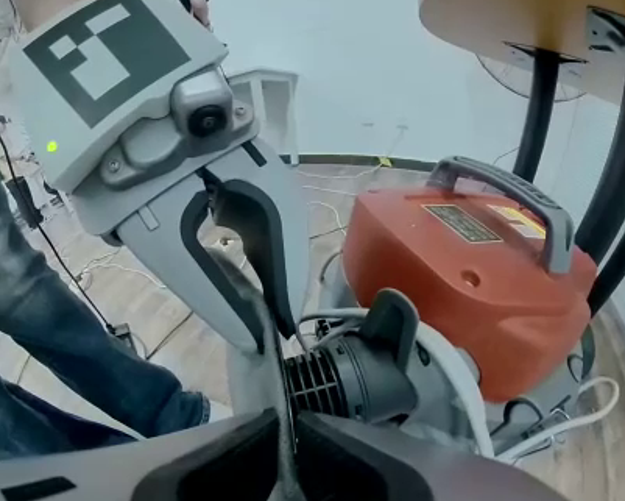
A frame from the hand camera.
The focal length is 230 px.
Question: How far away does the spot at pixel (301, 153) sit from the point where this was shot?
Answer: 80.2 inches.

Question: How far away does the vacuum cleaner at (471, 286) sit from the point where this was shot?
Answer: 4.5 inches.

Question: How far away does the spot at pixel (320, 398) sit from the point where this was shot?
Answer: 4.4 inches.

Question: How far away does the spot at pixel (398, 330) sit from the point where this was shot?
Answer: 4.5 inches.

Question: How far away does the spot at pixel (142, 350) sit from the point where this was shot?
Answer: 21.9 inches.

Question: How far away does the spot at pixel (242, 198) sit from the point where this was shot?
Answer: 5.0 inches.

